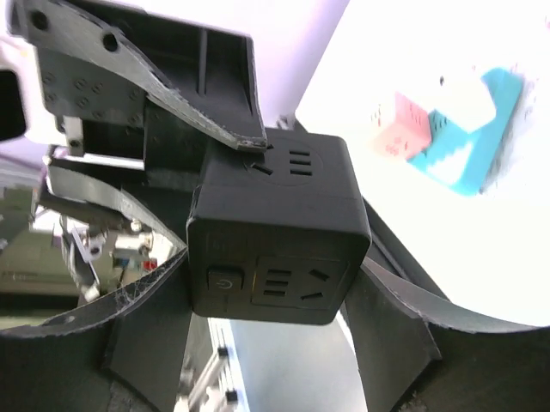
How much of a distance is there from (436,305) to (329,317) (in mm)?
57

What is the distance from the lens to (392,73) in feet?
1.686

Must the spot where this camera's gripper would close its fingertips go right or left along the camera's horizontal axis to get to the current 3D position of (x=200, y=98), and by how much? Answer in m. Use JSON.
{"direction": "left", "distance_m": 0.027}

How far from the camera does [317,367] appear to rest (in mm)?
540

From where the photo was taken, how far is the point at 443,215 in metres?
0.397

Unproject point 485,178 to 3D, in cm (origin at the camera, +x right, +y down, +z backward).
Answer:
(23.0, -3.1, -36.1)

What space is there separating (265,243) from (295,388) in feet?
1.867

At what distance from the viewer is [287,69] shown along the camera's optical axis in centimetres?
75.0

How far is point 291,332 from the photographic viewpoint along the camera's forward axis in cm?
62.0

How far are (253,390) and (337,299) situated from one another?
682mm

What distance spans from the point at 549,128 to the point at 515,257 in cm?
12.7

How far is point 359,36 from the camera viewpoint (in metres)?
0.600

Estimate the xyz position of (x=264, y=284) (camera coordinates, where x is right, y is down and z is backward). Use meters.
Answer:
(-0.003, 0.028, -0.119)

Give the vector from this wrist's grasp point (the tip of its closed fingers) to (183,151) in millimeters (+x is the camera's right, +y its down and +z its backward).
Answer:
(-53, -55, -57)

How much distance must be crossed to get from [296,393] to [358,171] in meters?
0.393

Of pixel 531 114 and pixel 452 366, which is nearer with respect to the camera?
pixel 452 366

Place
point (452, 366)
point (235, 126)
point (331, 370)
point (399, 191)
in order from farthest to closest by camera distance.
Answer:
point (331, 370) > point (399, 191) > point (235, 126) > point (452, 366)

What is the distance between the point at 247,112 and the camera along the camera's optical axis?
0.134 metres

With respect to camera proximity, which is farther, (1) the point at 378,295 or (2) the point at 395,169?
(2) the point at 395,169

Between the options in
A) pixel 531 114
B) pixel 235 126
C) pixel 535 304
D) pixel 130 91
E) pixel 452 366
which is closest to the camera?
pixel 452 366

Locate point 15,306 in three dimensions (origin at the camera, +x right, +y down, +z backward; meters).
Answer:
(-3.695, 1.432, -4.753)

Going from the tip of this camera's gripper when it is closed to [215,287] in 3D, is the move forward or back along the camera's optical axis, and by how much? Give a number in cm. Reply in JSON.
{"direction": "back", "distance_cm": 2.9}

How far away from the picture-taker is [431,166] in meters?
0.371

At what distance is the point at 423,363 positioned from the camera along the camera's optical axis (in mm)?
68

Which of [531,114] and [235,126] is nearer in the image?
[235,126]

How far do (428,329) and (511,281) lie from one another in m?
0.328

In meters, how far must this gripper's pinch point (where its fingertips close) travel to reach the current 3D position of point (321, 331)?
0.447
